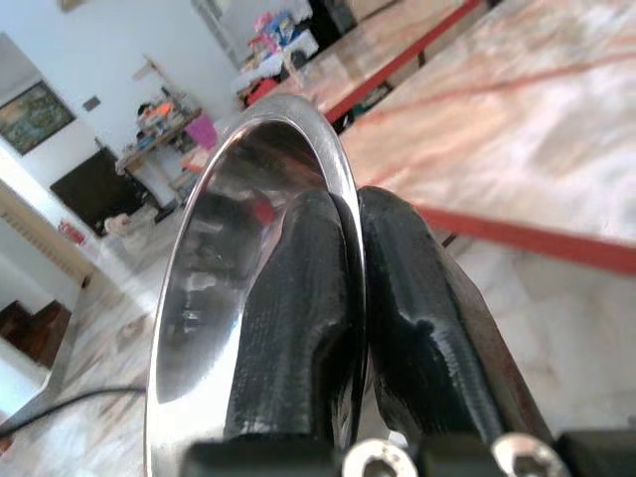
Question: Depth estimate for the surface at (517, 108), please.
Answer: The camera is 37 cm from the surface at (517, 108).

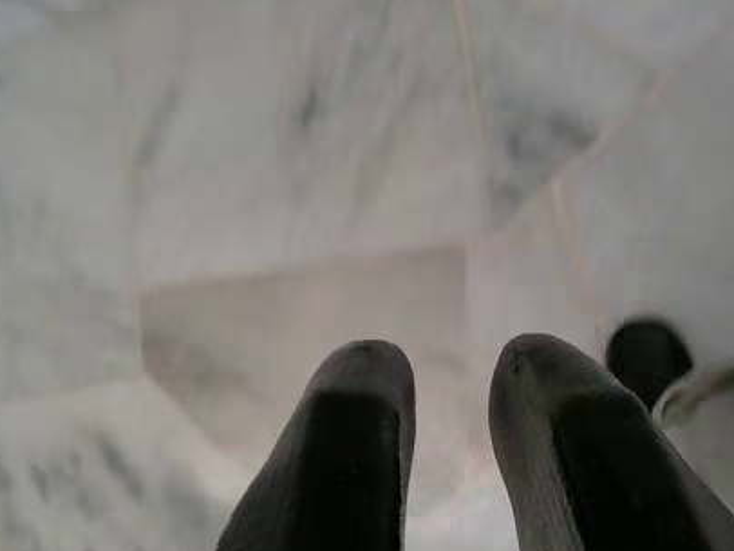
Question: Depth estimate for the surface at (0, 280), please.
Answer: The camera is 86 cm from the surface at (0, 280).

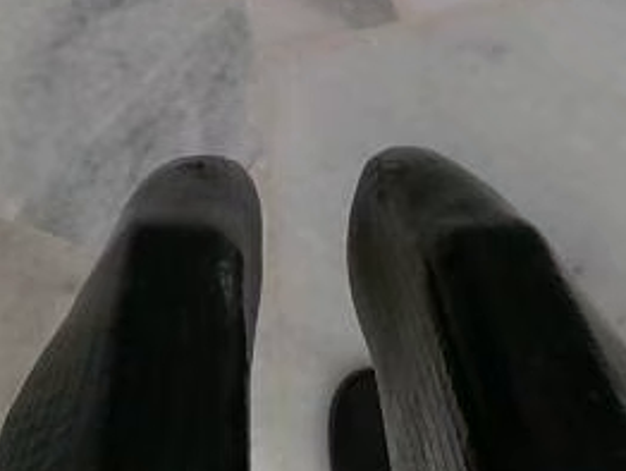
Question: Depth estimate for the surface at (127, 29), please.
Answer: The camera is 68 cm from the surface at (127, 29).

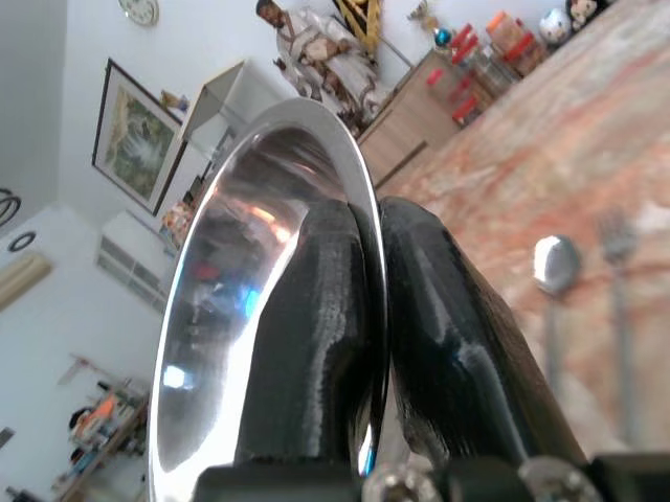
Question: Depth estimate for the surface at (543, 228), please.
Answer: The camera is 39 cm from the surface at (543, 228).

